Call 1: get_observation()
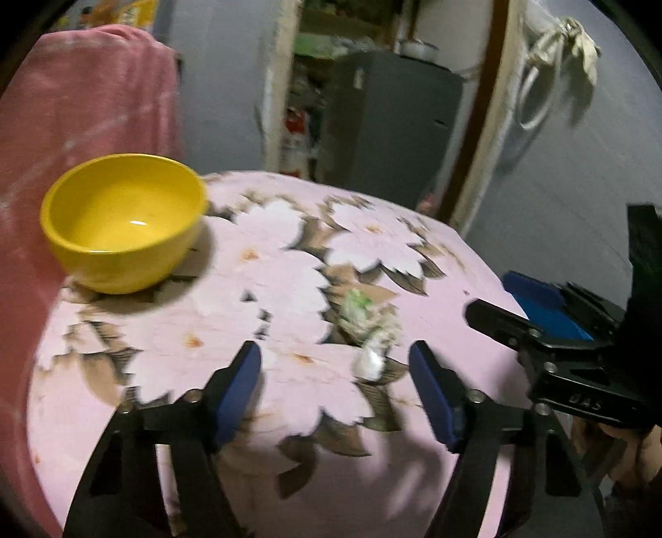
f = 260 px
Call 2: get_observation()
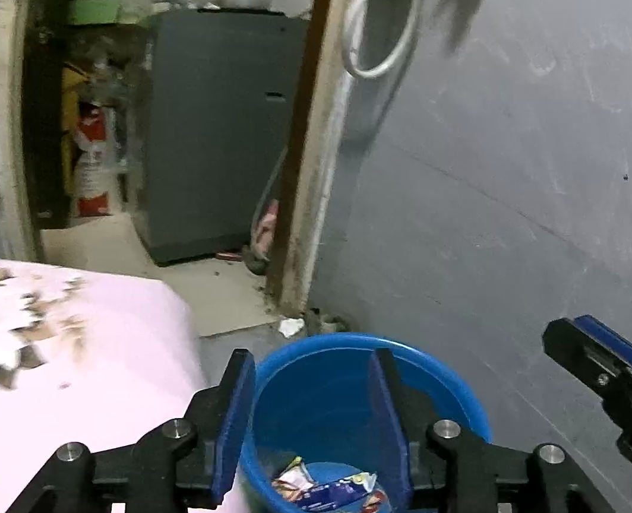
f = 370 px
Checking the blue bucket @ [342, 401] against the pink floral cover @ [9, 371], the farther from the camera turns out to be the blue bucket.
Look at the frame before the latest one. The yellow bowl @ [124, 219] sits 17.2 cm from the camera.
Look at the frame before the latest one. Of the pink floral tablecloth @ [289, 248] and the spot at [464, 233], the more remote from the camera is the spot at [464, 233].
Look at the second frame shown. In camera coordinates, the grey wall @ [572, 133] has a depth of 46.1 cm.
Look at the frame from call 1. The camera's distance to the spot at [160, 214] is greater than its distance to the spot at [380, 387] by 4.2 cm.
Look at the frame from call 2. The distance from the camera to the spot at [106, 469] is 6.2 cm.
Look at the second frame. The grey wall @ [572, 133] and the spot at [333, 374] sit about 53.0 cm from each other.
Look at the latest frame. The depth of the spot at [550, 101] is 48.0 cm.
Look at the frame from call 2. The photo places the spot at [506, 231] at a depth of 60.2 cm.
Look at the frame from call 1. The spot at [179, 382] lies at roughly 11.6 cm from the camera.
